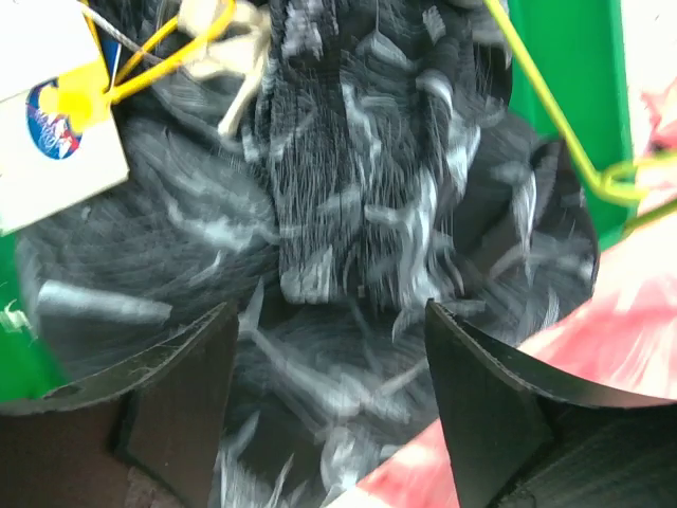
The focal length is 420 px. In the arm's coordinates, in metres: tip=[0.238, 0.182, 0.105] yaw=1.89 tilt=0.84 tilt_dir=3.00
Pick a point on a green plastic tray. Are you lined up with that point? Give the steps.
Green plastic tray: at (572, 37)
Going straight down, the gripper lands at: (282, 285)
Error right in the image ≈ 0.196 m
Error up in the image ≈ 0.141 m
Image right, in the arm's axes = (cos(yaw), sin(yaw)) = (cos(1.89), sin(1.89)) = (-0.314, 0.949)
Image up, in the arm's axes = (-sin(yaw), cos(yaw)) = (-0.949, -0.314)
Move = error right * image right + error up * image up = 0.196 * (-0.314, 0.949) + 0.141 * (-0.949, -0.314) = (-0.195, 0.142) m
Goal = tip + move = (0.238, 0.182) + (-0.195, 0.142) = (0.043, 0.324) m
Distance to move = sqrt((-0.195)^2 + 0.142^2) = 0.241 m
Lined up (within 0.02 m)? 0.241 >= 0.02, so no
